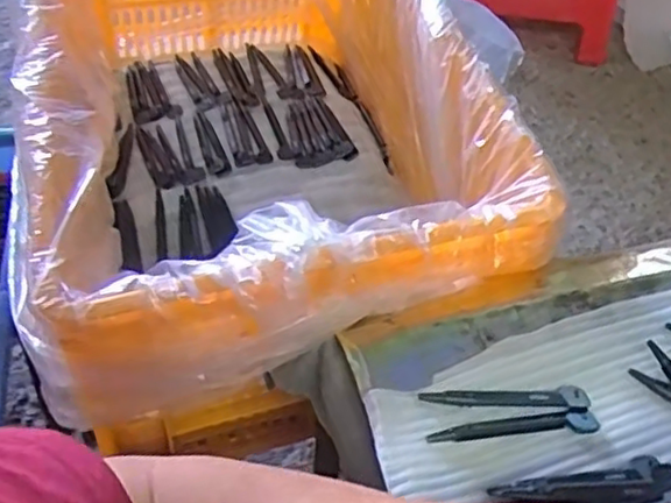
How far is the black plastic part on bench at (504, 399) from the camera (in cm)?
43.1
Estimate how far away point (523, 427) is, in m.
0.413
